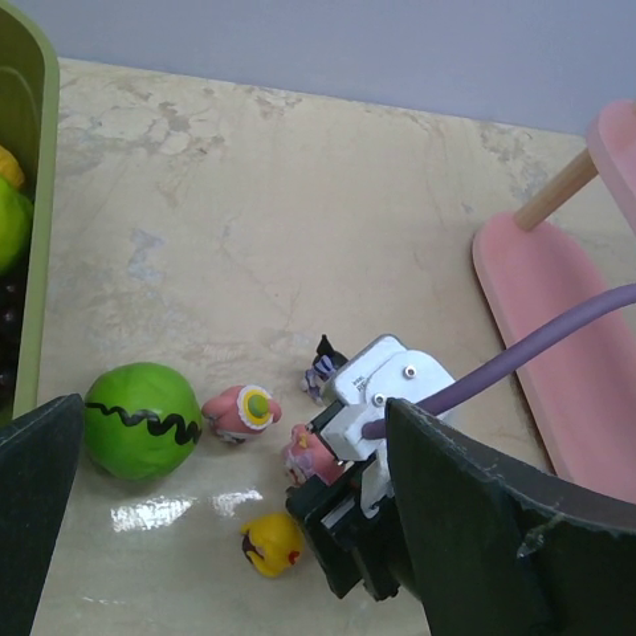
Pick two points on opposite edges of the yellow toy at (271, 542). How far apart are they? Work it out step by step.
Actual size ≈ 3.6 cm
Endpoints: (260, 518), (285, 569)
Size in the image = sqrt((285 - 260)^2 + (569 - 518)^2) = 57 px
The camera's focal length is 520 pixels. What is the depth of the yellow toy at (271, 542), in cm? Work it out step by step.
Distance = focal length * actual size / size in the image = 520 * 3.6 / 57 = 32.8 cm
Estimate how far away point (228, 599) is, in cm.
36.1
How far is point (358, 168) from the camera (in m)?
0.63
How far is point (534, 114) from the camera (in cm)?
78.6
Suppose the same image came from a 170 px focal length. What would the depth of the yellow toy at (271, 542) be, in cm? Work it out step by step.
Distance = focal length * actual size / size in the image = 170 * 3.6 / 57 = 10.7 cm
